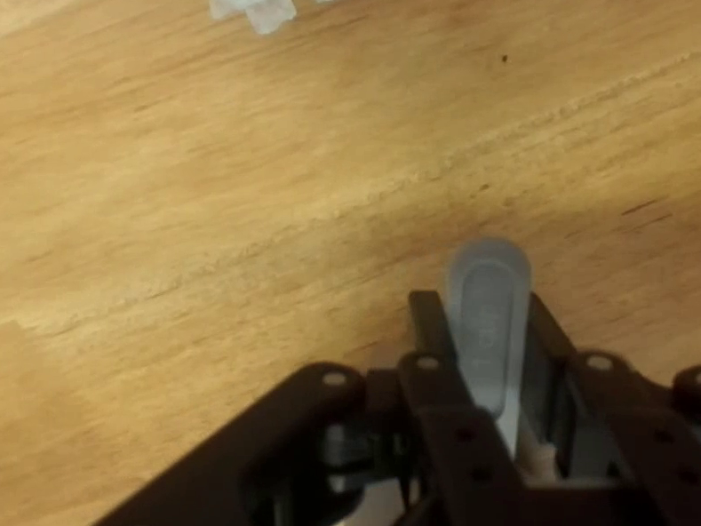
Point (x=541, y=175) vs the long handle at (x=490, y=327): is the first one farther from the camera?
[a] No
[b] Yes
[b]
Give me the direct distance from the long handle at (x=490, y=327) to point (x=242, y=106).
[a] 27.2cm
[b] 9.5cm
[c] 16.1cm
[b]
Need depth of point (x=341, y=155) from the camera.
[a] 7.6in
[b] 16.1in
[a]
